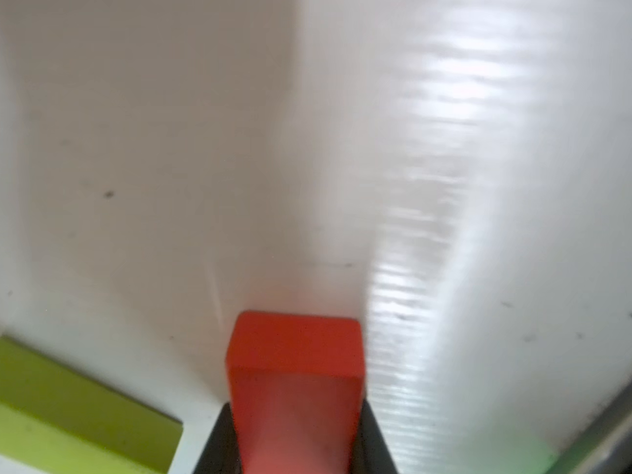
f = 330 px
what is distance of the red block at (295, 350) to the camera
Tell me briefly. About 2.8 inches.
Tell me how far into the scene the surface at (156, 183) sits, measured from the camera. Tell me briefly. 2.5 inches from the camera.
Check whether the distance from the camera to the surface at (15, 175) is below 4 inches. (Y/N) Y
